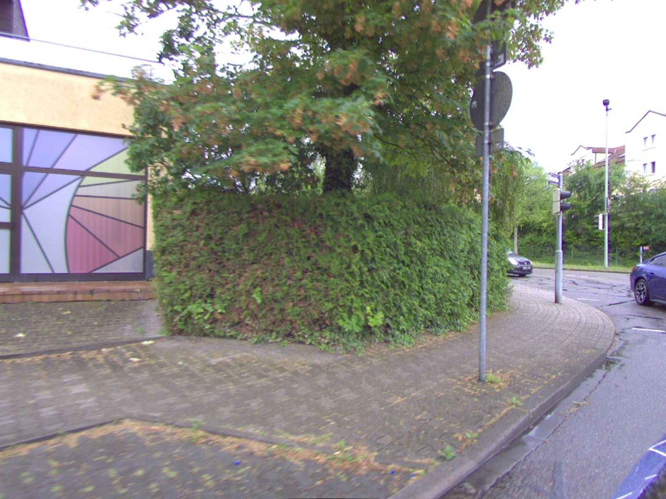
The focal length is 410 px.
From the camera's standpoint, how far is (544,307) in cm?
901

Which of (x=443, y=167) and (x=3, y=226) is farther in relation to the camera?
(x=3, y=226)

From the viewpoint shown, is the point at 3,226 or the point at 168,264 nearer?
the point at 168,264

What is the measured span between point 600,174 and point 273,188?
1347 inches

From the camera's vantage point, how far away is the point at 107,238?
331 inches

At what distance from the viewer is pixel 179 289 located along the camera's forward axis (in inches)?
211

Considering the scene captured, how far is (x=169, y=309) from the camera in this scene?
17.8ft

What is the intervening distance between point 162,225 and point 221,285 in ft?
3.77

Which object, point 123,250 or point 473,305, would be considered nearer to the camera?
point 473,305

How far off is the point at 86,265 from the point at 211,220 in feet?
14.9

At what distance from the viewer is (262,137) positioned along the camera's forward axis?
3.85 metres

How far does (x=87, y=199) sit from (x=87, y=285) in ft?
5.67

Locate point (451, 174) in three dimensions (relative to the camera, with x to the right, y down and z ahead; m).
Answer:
(1.83, -1.13, 6.38)

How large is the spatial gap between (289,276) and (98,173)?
5.52 m

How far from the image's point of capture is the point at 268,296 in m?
5.15

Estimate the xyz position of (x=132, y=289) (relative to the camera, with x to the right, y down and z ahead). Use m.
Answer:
(-3.56, 0.68, 7.33)

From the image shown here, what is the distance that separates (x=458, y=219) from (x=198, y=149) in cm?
413

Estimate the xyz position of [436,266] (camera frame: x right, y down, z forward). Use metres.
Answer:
(1.51, 0.24, 6.01)

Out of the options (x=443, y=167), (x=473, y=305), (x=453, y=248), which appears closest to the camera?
(x=453, y=248)

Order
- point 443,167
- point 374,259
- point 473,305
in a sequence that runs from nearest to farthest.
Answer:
point 374,259
point 443,167
point 473,305

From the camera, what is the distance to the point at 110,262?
8390mm

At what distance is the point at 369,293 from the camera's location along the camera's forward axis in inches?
199

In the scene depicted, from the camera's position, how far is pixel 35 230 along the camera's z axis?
7866 mm
